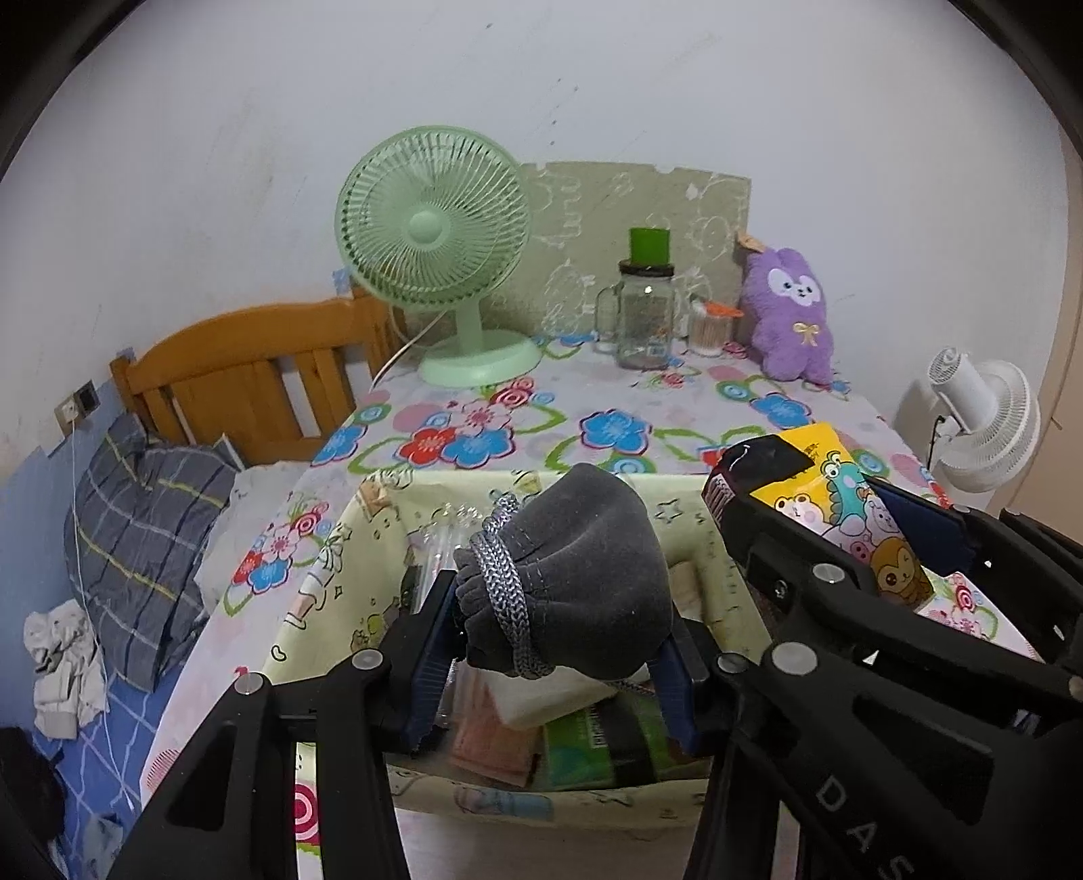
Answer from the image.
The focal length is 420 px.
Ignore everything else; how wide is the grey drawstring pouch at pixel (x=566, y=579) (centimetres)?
5.1 centimetres.
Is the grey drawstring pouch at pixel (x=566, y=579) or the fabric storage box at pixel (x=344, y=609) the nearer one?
The grey drawstring pouch.
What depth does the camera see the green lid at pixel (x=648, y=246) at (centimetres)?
44.3 centimetres.
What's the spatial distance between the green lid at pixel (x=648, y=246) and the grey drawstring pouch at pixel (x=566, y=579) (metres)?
0.477 metres.
